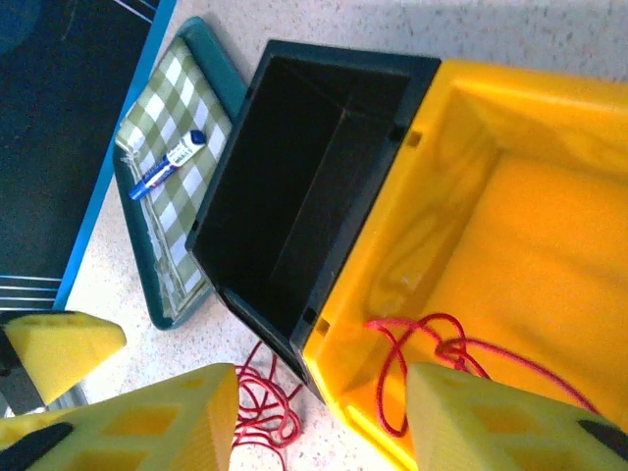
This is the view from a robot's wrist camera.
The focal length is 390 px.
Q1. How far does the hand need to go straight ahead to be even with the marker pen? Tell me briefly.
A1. Approximately 32 centimeters.

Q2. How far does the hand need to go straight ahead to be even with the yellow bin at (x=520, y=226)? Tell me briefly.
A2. Approximately 11 centimeters.

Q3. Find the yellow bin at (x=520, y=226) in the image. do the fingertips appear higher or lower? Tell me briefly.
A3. In the image, the fingertips appear lower than the yellow bin at (x=520, y=226).

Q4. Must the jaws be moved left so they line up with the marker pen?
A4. yes

